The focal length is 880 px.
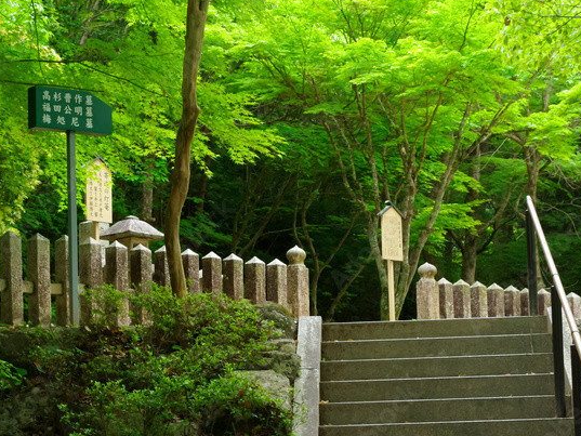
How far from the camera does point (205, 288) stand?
972 cm

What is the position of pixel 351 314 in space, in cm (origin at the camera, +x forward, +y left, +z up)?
(1958, -135, -215)

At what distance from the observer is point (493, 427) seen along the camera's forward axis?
637 centimetres

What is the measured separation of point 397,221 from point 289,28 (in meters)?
3.06

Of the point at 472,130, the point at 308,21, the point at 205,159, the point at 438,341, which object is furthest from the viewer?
the point at 205,159

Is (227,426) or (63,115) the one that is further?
(63,115)

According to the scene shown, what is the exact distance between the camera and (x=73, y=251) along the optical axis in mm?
8085

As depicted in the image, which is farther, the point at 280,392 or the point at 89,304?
the point at 89,304

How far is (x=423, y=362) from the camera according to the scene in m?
7.34

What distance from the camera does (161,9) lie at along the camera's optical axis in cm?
896

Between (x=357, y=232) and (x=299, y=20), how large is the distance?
24.6 ft

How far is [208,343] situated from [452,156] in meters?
7.65

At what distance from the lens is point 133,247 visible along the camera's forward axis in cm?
1009

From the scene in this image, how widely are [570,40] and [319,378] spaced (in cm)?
409

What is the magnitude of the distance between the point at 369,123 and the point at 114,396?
8686 mm

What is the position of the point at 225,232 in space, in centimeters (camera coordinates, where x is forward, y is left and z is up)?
(1868, 138, -30)

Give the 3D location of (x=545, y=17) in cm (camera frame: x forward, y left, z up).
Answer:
(838, -239, 187)

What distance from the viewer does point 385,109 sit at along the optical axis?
523 inches

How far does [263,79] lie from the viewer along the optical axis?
511 inches

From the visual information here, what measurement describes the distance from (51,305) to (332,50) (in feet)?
17.3

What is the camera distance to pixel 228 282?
993cm

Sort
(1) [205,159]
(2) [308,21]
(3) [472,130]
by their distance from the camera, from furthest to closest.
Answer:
1. (1) [205,159]
2. (3) [472,130]
3. (2) [308,21]

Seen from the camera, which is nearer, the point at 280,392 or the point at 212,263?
the point at 280,392
